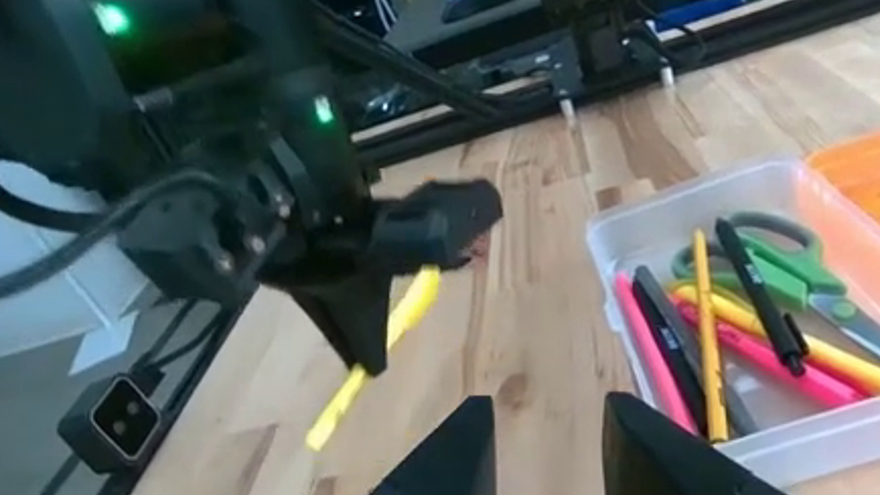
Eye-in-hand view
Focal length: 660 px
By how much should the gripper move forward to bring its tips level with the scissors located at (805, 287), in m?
0.223
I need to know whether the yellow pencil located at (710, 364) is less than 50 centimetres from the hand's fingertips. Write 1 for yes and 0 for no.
1
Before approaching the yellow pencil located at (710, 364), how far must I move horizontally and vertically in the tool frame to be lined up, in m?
0.094 right / 0.076 down
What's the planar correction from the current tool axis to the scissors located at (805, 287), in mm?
153 right / 52 down
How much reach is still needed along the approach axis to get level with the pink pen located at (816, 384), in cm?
15.4
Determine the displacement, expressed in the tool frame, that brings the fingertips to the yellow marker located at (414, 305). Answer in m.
0.052 left / 0.077 down / 0.263 forward
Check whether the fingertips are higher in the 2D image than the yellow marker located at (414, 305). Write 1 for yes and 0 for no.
0
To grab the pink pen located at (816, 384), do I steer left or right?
right
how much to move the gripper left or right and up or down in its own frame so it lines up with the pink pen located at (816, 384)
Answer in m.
0.130 right / 0.073 down
